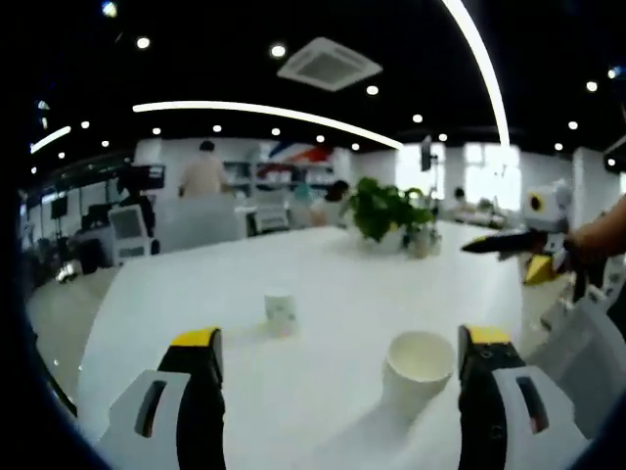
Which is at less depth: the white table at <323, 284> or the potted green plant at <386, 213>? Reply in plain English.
Between the white table at <323, 284> and the potted green plant at <386, 213>, the one more in the foreground is the white table.
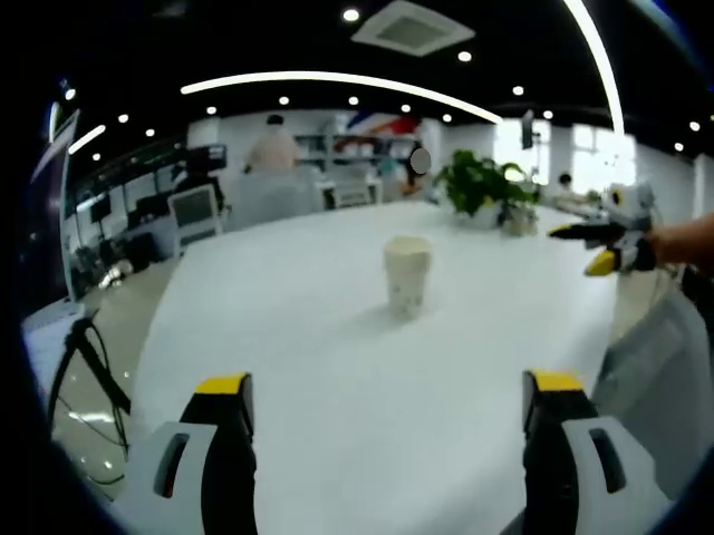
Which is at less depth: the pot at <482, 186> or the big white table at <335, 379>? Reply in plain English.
Between the pot at <482, 186> and the big white table at <335, 379>, the one more in the foreground is the big white table.
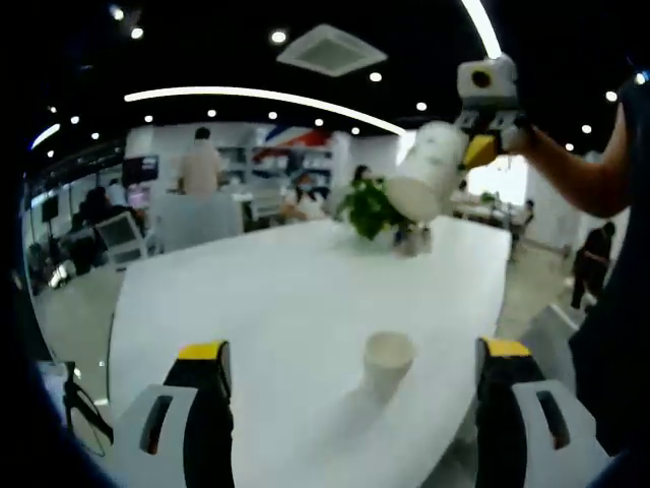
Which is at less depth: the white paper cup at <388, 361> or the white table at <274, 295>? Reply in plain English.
Between the white paper cup at <388, 361> and the white table at <274, 295>, the one more in the foreground is the white paper cup.
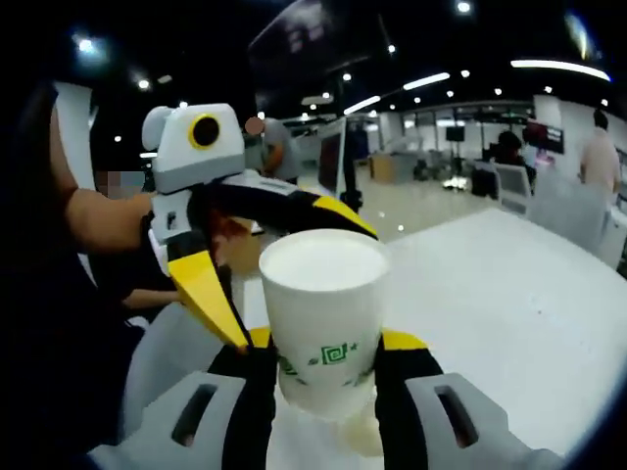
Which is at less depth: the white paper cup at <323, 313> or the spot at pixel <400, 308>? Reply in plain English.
Between the white paper cup at <323, 313> and the spot at pixel <400, 308>, the one more in the foreground is the white paper cup at <323, 313>.
